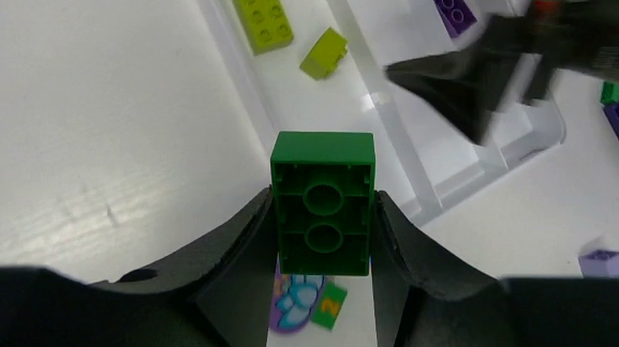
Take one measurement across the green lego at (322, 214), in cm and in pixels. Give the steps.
True span: about 5.1 cm
Endpoints: (322, 132), (322, 274)
Span in pixels = 274 - 132 = 142 px
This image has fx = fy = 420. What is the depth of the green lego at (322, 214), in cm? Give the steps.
Depth = focal length * true span / span in pixels = 420 * 5.1 / 142 = 15.1 cm
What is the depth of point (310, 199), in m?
0.135
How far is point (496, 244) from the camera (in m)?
0.407
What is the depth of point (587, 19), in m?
0.191
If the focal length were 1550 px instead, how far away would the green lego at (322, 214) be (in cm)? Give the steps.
Depth = focal length * true span / span in pixels = 1550 * 5.1 / 142 = 55.7 cm
